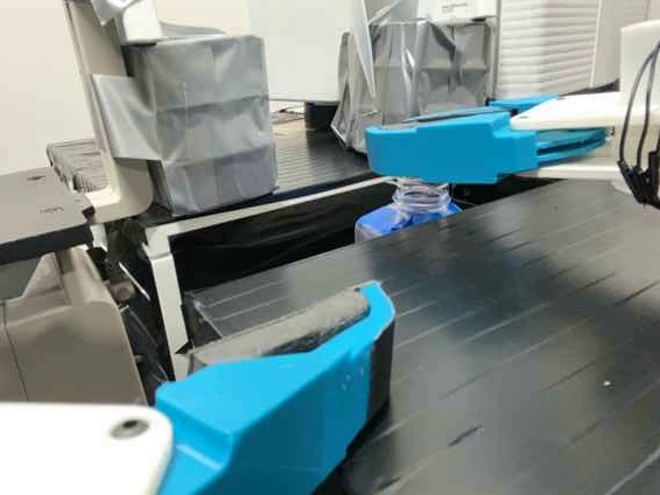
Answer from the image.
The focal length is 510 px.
From the camera, how far is the spot at pixel (11,8)?
approx. 82.4 cm
i need the depth for the spot at pixel (197,298)
approx. 23.3 cm
Do you have the bottle in sight?
yes
